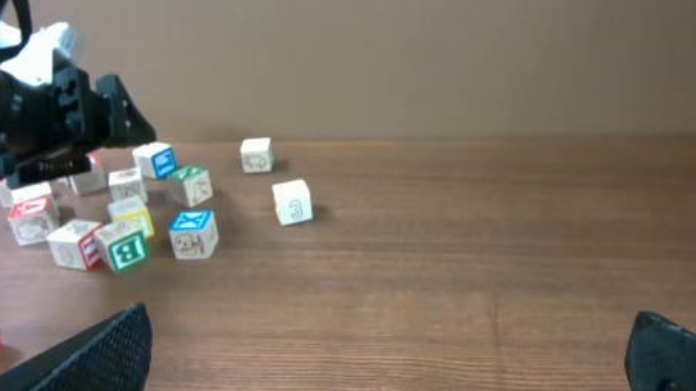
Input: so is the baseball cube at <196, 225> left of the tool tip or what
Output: yes
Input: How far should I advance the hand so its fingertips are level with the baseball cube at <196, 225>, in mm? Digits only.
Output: 276
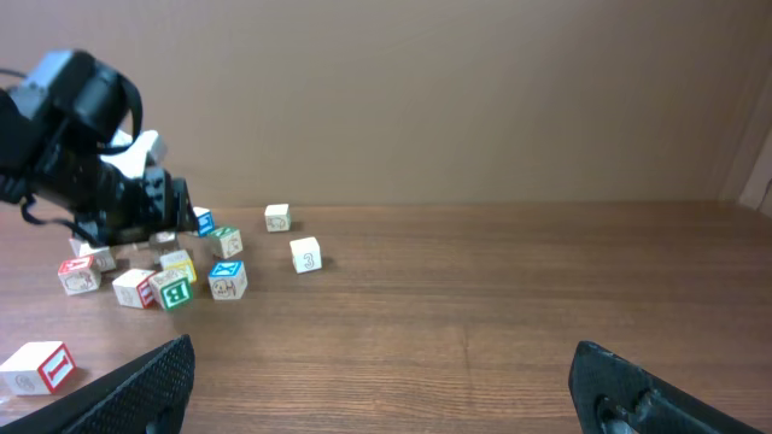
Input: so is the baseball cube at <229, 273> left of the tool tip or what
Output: yes
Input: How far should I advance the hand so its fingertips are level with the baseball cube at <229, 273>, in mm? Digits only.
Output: 276
